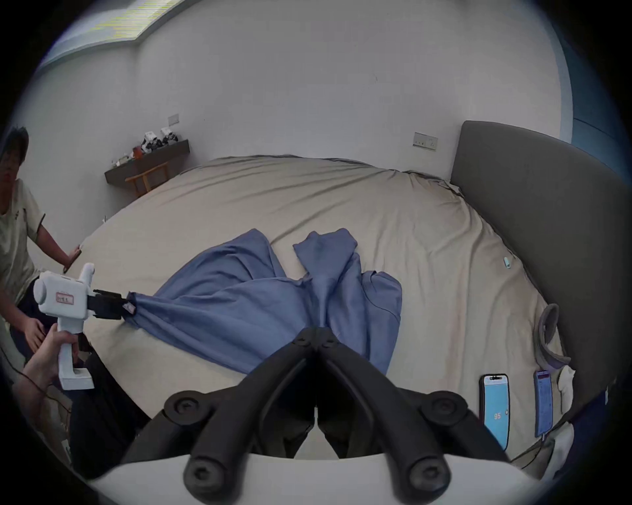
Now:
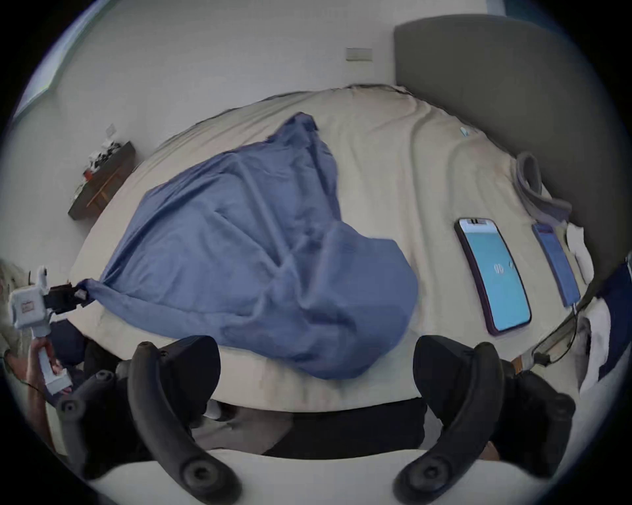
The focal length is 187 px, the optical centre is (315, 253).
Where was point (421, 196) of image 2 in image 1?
[465, 350]
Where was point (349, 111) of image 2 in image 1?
[413, 214]
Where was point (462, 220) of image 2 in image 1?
[486, 376]
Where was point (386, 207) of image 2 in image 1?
[438, 361]
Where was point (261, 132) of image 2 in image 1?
[329, 211]
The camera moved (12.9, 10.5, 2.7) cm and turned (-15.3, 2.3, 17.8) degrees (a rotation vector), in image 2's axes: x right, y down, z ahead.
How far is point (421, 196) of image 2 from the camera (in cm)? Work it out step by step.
Match in image 1: (465, 350)
Lens distortion: too large to triangulate
Depth by eye ≈ 24.6 cm
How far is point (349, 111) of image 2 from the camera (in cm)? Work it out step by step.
Match in image 1: (413, 214)
Lens distortion: too large to triangulate
Depth by eye ≈ 53.3 cm
